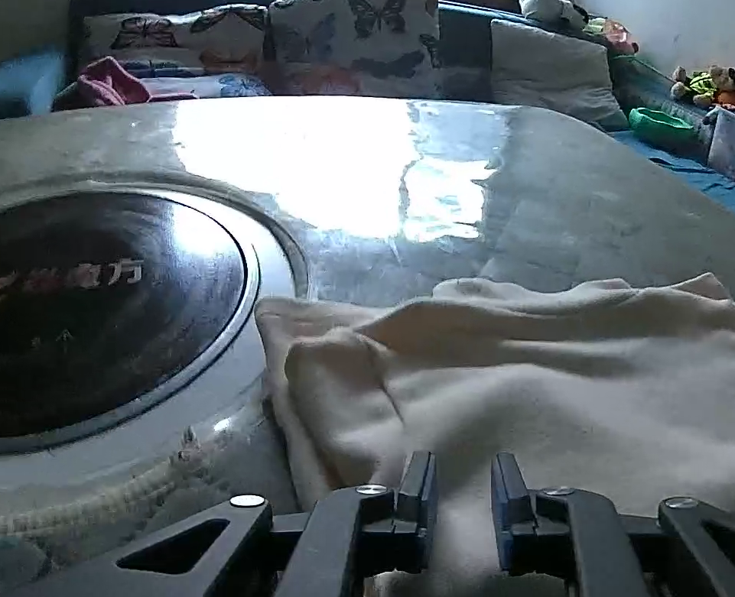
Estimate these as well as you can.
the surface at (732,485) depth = 164 mm
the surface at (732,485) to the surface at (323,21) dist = 1884 mm
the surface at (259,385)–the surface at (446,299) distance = 86 mm
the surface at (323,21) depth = 1736 mm
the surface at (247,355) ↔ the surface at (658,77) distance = 2572 mm
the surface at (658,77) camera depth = 2177 mm
